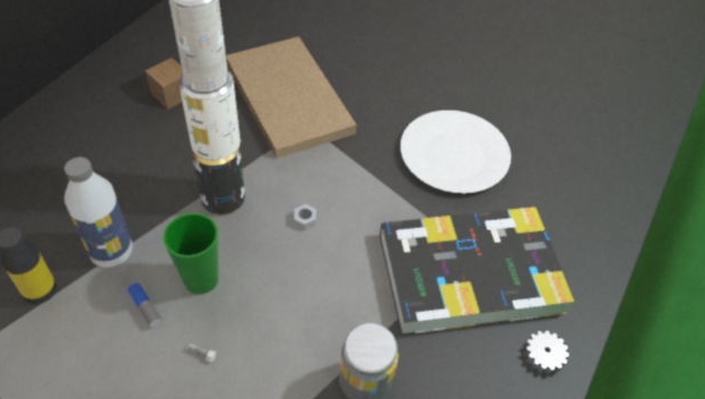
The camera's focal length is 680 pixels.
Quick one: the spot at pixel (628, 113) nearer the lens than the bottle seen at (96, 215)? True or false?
False
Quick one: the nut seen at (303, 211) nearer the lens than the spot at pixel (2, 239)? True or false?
False
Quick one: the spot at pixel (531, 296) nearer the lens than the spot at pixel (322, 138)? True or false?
True
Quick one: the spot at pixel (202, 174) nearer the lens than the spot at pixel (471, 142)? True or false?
True
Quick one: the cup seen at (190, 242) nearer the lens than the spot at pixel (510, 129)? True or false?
True
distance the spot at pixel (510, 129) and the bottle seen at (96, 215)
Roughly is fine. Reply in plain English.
I'd say 678 millimetres.
